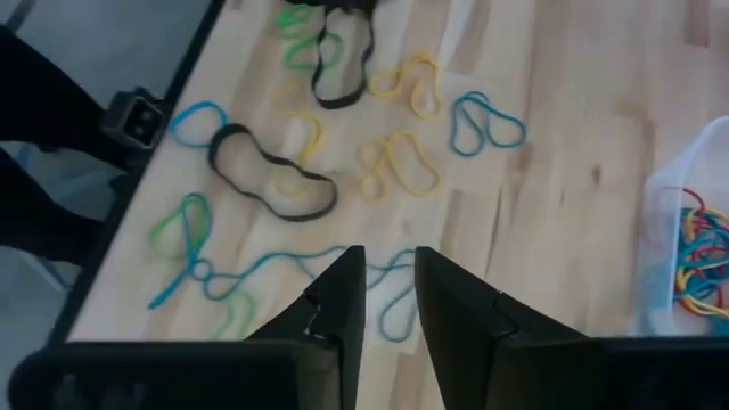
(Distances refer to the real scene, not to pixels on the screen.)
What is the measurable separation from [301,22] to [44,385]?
1.530 feet

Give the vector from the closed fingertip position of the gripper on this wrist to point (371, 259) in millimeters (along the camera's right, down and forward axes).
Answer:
(-1, 33, 232)

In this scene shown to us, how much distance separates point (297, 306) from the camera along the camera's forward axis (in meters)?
0.071

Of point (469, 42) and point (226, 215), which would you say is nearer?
point (226, 215)

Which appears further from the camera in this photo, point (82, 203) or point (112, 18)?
point (112, 18)

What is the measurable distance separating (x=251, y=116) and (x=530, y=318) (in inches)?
15.26

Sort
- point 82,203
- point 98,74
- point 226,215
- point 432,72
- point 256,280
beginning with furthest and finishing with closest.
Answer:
point 98,74 > point 82,203 > point 432,72 > point 226,215 > point 256,280

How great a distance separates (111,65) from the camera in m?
1.548

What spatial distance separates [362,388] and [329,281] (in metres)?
0.265

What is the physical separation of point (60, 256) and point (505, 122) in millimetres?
1302

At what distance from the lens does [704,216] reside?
1.020 ft

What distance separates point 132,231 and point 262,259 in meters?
0.143

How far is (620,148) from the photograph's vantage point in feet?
1.145

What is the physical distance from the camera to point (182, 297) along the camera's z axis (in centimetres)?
34.8

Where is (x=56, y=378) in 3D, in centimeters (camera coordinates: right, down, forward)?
(-2.8, 1.6, 3.4)

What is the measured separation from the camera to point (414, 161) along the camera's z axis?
0.367 metres

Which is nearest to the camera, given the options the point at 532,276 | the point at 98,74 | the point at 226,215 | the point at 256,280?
the point at 532,276

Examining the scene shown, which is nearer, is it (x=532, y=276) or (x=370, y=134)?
(x=532, y=276)

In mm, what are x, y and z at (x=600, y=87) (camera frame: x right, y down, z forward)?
(241, -117, 371)

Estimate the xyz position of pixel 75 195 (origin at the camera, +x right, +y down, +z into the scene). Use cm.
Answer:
(-104.4, -2.7, 134.1)

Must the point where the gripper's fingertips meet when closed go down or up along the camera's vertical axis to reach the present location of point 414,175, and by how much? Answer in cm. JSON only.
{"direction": "up", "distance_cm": 4.5}

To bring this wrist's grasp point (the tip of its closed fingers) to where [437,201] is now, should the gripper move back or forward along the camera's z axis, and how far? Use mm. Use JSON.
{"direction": "forward", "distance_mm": 243}

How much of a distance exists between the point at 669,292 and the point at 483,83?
0.244m

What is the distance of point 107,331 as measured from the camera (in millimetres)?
345

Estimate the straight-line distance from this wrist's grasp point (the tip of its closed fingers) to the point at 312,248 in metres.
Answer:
0.249

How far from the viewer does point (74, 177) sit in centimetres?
137.0

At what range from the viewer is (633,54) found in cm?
37.8
